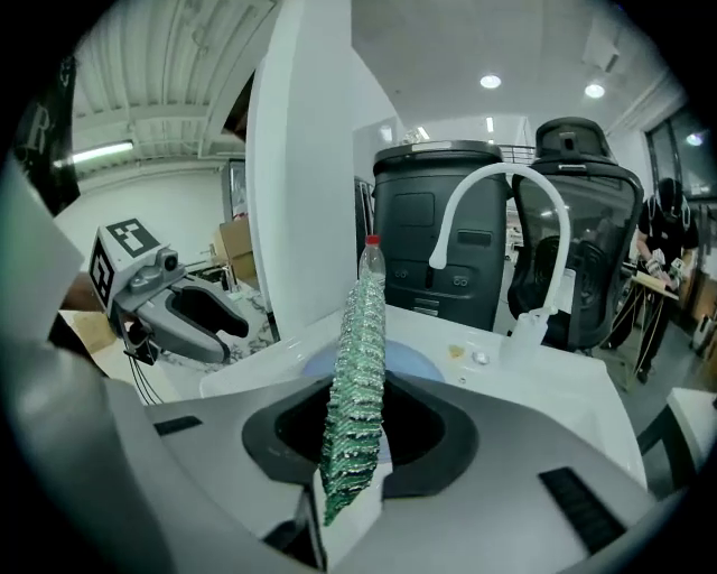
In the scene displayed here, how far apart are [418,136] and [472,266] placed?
1.711ft

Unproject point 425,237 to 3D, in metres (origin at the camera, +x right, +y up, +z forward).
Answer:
(0.240, 0.190, 0.595)

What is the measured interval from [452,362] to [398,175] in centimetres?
64.7

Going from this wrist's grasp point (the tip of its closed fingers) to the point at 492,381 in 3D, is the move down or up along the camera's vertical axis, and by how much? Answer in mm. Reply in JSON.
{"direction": "down", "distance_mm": 123}

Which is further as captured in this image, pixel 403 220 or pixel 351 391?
pixel 403 220

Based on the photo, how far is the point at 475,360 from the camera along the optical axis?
0.298 m

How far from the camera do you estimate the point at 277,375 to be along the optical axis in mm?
283

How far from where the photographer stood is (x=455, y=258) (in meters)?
0.564

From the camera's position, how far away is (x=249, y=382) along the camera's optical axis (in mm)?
254

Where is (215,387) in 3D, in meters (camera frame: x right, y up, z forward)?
(-0.263, -0.180, 0.223)

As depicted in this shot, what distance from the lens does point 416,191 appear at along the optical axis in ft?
1.830

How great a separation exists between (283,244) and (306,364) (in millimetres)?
290

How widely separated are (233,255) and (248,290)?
0.721 meters

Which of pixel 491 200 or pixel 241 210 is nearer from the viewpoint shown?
pixel 491 200

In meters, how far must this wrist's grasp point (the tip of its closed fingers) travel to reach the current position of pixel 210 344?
0.132

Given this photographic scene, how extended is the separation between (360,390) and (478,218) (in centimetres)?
65.5

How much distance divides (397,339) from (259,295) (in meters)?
0.549

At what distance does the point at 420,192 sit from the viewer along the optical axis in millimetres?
552

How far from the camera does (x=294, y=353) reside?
332 mm

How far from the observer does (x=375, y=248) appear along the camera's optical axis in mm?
385

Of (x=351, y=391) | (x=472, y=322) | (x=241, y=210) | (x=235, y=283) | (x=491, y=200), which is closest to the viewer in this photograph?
(x=351, y=391)

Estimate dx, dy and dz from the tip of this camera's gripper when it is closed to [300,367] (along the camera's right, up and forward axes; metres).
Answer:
(-0.112, -0.104, 0.200)

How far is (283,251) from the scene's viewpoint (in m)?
0.409

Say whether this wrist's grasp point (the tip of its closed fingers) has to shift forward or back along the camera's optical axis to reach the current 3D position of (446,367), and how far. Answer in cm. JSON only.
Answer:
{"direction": "forward", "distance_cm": 19.5}

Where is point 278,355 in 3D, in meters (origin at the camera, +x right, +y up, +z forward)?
(-0.173, -0.143, 0.320)

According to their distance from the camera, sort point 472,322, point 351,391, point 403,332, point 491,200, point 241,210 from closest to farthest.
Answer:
point 351,391 → point 403,332 → point 491,200 → point 472,322 → point 241,210
